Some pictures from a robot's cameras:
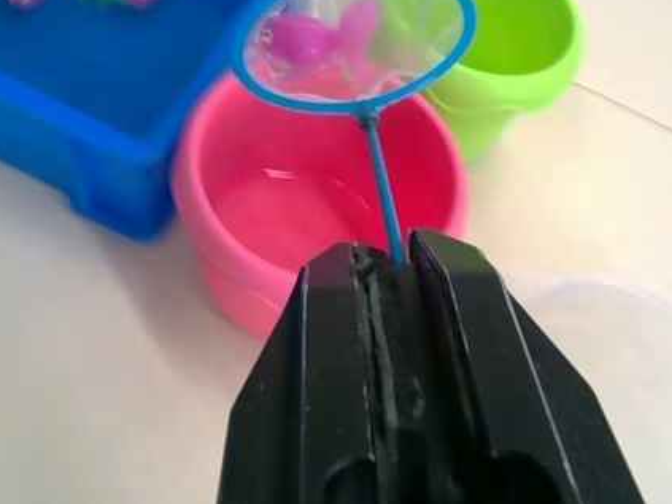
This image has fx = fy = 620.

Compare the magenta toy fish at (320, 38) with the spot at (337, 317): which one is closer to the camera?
spot at (337, 317)
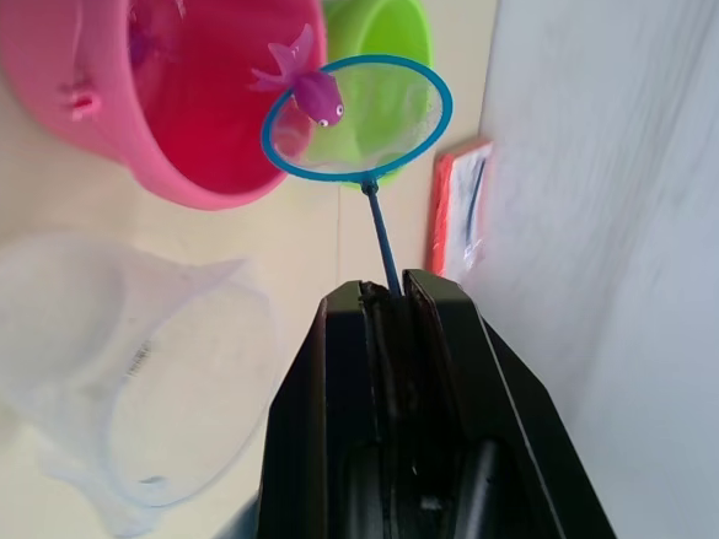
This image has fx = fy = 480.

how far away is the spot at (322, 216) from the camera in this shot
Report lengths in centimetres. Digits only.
42.0
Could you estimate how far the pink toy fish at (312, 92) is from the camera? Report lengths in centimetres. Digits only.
19.4
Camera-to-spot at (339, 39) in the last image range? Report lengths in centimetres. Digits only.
25.2
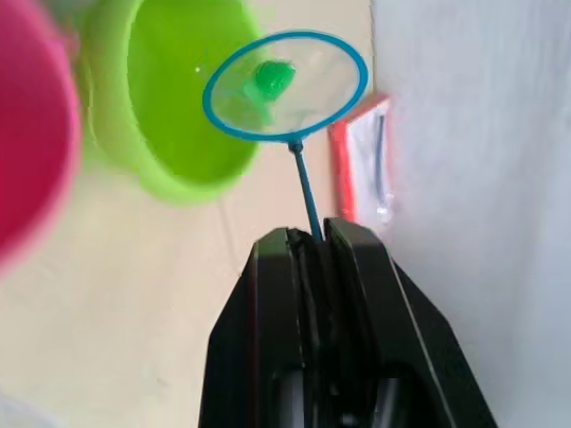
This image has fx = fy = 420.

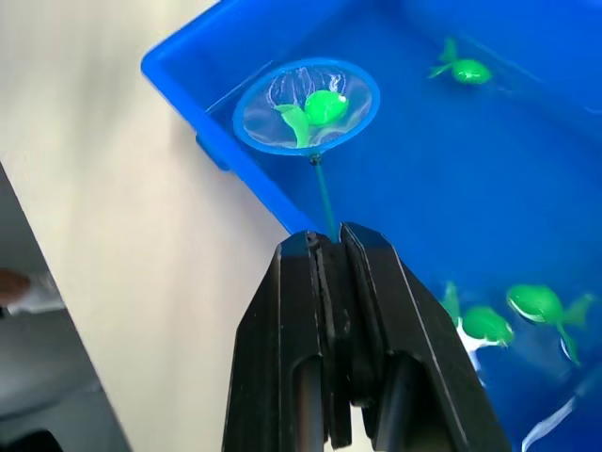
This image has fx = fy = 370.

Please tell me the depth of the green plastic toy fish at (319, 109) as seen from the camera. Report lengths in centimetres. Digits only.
19.4
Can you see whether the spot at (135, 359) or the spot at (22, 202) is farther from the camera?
spot at (22, 202)
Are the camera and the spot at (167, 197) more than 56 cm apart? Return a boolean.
False
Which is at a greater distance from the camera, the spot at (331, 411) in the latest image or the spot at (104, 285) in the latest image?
spot at (104, 285) in the latest image
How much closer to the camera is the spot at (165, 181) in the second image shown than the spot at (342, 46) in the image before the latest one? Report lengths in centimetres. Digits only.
4.1
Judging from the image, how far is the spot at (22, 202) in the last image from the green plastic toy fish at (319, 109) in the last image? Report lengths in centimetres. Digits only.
26.5
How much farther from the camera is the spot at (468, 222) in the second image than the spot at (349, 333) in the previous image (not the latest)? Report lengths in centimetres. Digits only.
69.2
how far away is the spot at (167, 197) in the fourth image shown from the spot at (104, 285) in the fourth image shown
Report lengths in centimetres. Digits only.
7.9
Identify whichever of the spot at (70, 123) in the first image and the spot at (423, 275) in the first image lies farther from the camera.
spot at (70, 123) in the first image
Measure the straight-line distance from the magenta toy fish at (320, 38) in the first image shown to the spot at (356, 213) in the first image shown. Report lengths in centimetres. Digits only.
12.7
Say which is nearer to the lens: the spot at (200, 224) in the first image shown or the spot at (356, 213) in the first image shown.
spot at (200, 224) in the first image shown
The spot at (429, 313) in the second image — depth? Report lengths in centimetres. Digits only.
7.2
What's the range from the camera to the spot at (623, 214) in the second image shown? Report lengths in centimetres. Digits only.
70.4
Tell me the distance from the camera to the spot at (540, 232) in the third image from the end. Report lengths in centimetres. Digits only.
78.3
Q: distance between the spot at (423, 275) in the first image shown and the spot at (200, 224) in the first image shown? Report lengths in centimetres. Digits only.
15.2
